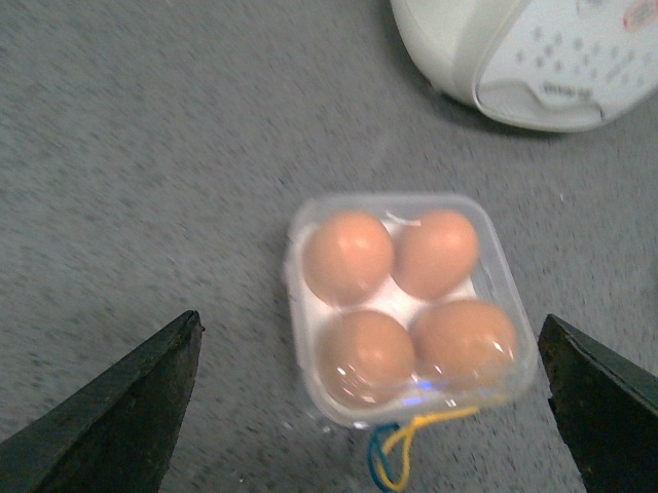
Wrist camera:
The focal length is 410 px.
What's the distance from my viewpoint to the egg at (349, 258)? Use centimetres. Digits only. Answer: 17.4
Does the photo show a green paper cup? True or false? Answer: False
depth from camera for the point at (635, 125)
Use centimetres. Digits only. Answer: 39.9
